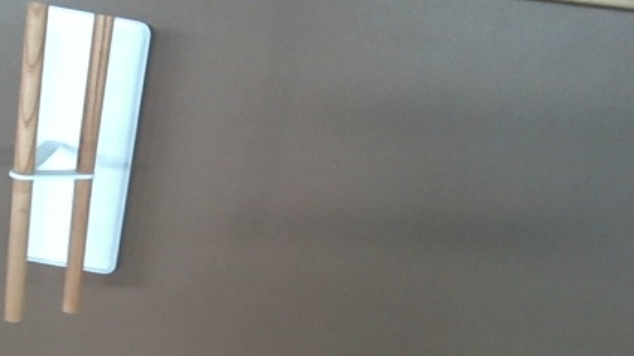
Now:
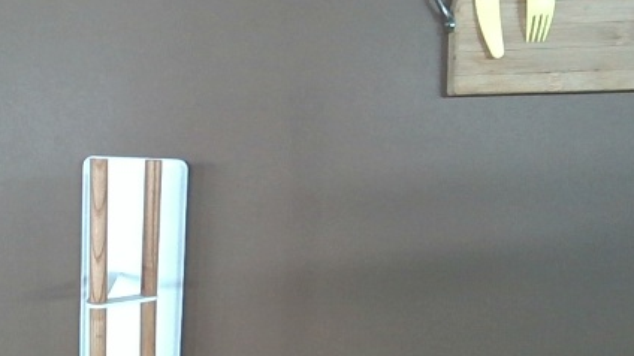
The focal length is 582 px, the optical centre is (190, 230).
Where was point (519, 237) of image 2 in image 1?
[502, 163]
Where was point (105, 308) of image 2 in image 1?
[31, 181]
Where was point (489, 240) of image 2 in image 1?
[470, 162]
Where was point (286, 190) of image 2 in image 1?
[258, 75]
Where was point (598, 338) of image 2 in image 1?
[558, 280]
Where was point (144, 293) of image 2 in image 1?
[79, 170]
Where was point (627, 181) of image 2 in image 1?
[631, 118]
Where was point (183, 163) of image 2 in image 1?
[145, 27]
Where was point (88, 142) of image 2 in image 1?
out of view
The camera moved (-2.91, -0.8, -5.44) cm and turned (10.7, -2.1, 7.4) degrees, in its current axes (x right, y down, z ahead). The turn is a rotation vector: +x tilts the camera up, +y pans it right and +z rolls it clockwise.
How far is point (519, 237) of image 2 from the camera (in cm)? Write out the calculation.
Same point in image 1: (502, 163)
Lens distortion: small
Without the rotation = (502, 163) rotated by (-10.7, 2.1, -7.4) degrees = (522, 230)
Shift in y = 230 - 237 = -7 px, too small to triangulate
Depth by eye: about 59.0 cm
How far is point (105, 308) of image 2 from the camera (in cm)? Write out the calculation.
Same point in image 1: (31, 181)
Lens distortion: small
Without the rotation = (31, 181) rotated by (-10.7, 2.1, -7.4) degrees = (55, 309)
Shift in x = 55 - 105 = -50 px
Pixels from centre = 55 - 190 = -135 px
Depth = (focal length * move right - pixels from centre * move ahead) / shift = (582 * (-2.91) - (-135) * (-5.44)) / (-50) = (-1693.62 - 734.4) / (-50) = -2428.02 / (-50) = 48.6 cm
